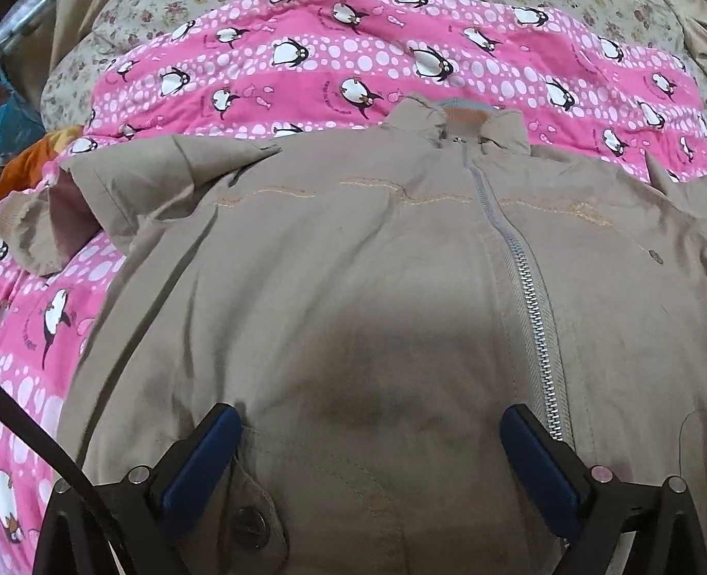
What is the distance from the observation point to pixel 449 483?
8.1 centimetres

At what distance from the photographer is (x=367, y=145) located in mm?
258

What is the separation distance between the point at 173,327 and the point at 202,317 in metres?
0.014

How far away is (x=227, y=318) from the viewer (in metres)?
0.122

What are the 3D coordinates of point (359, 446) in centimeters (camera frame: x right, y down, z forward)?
(0.1, 5.0, 9.1)

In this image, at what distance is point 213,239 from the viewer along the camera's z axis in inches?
6.36

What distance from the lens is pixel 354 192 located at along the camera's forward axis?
182 mm

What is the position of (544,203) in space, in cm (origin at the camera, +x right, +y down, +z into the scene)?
(12.9, -6.1, 18.4)

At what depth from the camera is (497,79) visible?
315mm

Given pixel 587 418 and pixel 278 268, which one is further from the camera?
pixel 278 268

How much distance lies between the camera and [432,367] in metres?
0.107

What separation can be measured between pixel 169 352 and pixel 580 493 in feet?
0.462

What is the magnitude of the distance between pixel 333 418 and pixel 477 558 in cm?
6.6

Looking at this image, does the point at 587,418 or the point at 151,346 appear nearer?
the point at 587,418

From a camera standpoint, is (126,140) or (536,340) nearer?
(536,340)

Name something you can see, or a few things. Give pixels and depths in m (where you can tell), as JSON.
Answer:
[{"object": "large tan zip-up jacket", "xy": [361, 291], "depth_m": 0.132}, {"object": "black cable", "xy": [27, 425]}, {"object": "pink penguin-print quilt", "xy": [319, 69], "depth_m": 0.336}, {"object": "floral bedsheet", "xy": [602, 7]}]

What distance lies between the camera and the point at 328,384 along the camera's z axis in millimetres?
104

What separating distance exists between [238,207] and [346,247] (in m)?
0.082
